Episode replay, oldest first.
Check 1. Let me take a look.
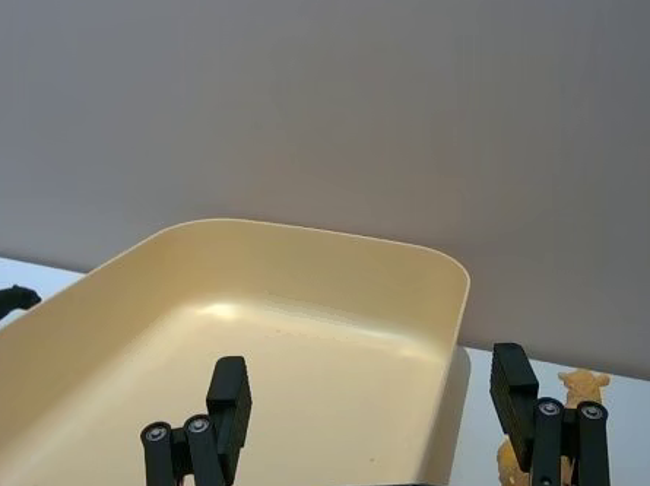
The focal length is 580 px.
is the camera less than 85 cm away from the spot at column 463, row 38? Yes
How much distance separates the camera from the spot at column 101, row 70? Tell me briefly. 47.0 cm, roughly.
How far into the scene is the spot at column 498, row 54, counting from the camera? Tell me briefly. About 37.0 cm from the camera.
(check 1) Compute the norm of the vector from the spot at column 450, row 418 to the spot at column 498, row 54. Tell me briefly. Around 24.4 cm, point to point.
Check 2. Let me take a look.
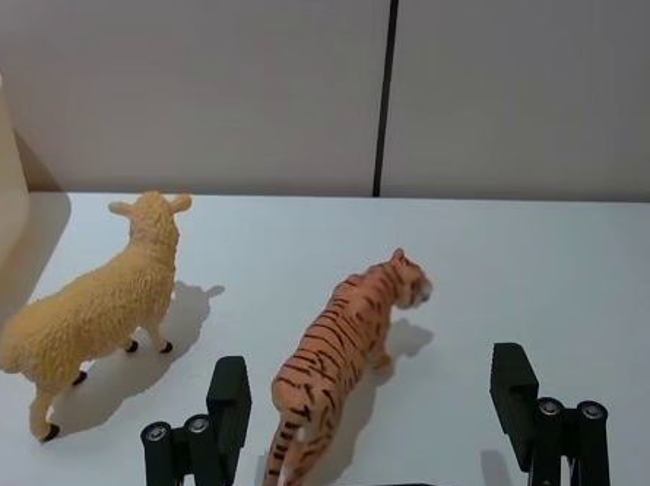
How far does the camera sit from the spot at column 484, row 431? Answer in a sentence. Its depth is about 23.3 cm.
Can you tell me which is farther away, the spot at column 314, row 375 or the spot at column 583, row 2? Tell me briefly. The spot at column 583, row 2.
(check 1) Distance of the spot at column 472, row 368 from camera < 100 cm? Yes
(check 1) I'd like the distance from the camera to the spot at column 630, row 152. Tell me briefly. Around 36.5 cm.
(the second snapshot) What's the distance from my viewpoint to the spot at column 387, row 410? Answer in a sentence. The spot at column 387, row 410 sits about 24.0 cm away.
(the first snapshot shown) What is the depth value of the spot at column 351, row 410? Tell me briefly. Close to 38.7 cm.
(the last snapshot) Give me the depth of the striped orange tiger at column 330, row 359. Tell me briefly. Maybe 19.0 cm.
